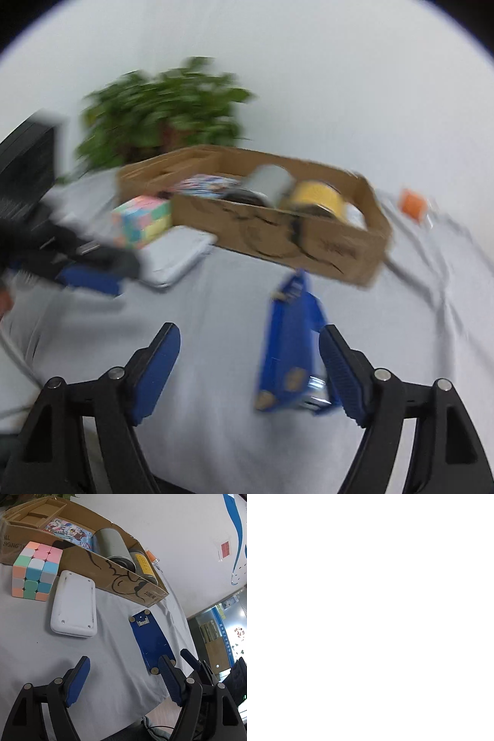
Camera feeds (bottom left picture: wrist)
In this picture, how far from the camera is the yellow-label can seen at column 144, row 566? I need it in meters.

approx. 0.283 m

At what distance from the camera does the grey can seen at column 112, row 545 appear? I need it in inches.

approx. 8.9 in

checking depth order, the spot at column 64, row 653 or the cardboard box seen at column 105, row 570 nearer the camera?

the spot at column 64, row 653

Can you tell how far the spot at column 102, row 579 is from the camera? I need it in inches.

approx. 9.1 in

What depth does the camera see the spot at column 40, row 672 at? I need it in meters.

approx. 0.103 m

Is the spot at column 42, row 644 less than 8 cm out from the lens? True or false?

false

